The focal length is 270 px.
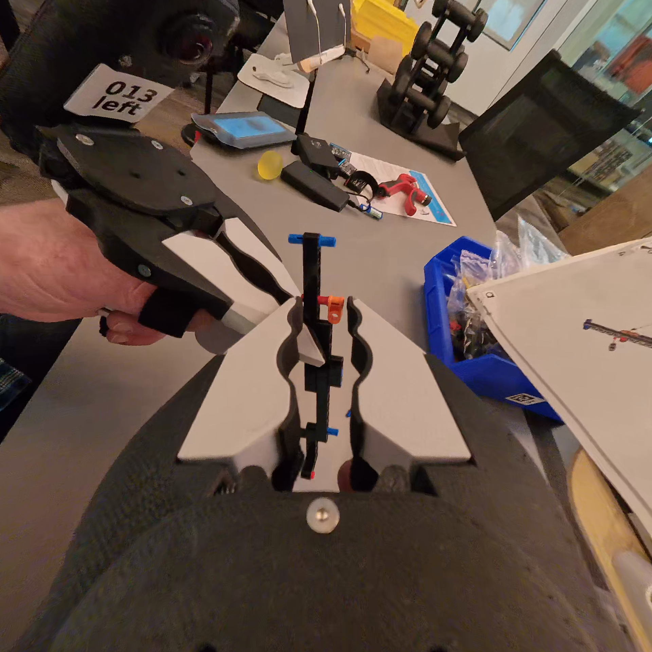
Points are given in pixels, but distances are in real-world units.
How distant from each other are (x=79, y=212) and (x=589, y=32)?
18.710ft

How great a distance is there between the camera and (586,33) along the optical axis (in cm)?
327.7

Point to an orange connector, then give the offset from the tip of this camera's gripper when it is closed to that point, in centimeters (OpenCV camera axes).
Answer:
(335, 307), offset (0.5, 0.5, -0.2)

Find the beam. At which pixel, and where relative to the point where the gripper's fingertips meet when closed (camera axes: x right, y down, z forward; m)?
(312, 268), offset (-0.008, -0.015, -0.010)

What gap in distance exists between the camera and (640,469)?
0.508 ft

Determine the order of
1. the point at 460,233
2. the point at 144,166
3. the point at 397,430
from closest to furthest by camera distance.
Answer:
the point at 397,430 < the point at 144,166 < the point at 460,233

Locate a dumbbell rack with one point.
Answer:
[423, 88]

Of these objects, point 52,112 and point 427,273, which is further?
point 427,273

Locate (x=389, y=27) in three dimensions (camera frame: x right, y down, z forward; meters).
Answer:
(0.275, -1.299, 1.189)

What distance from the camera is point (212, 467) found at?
0.060 meters

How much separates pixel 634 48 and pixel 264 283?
6045 millimetres

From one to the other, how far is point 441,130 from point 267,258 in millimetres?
1184

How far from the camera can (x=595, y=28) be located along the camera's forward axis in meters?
3.243

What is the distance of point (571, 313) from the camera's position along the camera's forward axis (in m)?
0.257

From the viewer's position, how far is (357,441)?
3.04 inches

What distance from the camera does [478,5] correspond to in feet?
10.941

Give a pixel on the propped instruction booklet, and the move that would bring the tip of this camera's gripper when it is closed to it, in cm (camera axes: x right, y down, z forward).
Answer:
(564, 335), offset (21.1, 2.3, 9.0)

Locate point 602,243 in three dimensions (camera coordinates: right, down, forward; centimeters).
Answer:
(253.4, -75.4, 250.3)

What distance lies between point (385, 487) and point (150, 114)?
2.180m

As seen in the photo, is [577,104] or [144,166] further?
[577,104]

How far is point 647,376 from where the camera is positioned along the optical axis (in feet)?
0.619
